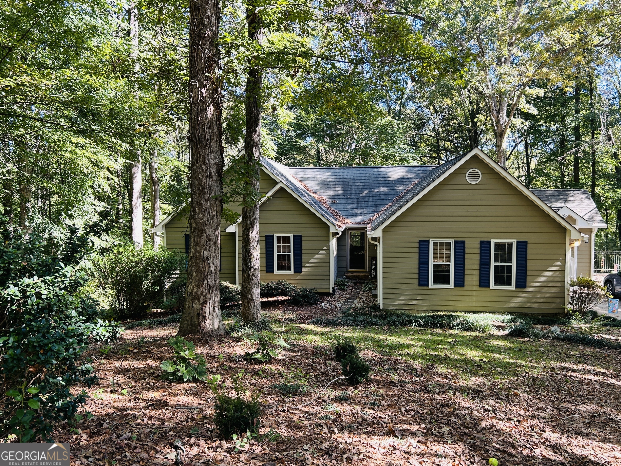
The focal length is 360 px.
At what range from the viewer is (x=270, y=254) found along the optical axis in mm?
14789

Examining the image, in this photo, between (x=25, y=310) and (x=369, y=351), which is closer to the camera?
(x=25, y=310)

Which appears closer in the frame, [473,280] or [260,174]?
[473,280]

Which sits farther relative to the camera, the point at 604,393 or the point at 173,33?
the point at 173,33

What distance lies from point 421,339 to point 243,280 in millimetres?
4489

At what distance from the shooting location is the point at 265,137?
63.9 feet

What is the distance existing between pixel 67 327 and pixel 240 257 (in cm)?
1225

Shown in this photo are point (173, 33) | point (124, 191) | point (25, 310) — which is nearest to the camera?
point (25, 310)

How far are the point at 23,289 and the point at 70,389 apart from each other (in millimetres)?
2165

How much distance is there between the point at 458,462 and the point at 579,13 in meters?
16.0

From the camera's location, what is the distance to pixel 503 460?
3.70 m

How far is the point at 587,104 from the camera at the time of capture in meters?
25.0

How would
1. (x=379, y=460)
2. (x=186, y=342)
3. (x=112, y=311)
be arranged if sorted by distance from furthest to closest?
(x=112, y=311) > (x=186, y=342) > (x=379, y=460)

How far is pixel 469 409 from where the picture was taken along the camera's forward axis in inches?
188

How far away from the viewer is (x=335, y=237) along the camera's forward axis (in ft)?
48.8

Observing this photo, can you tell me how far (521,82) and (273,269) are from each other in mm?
15495

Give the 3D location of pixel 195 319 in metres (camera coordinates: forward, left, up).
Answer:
(5.98, 1.90, -1.43)

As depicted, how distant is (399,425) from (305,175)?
17073 mm

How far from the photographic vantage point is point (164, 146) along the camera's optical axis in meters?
16.5

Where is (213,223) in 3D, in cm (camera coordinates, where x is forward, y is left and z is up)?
(613, 165, 17)

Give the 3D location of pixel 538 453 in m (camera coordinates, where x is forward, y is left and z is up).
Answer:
(3.92, -2.48, -2.40)

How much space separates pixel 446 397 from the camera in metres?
5.12

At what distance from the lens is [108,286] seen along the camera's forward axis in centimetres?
1076
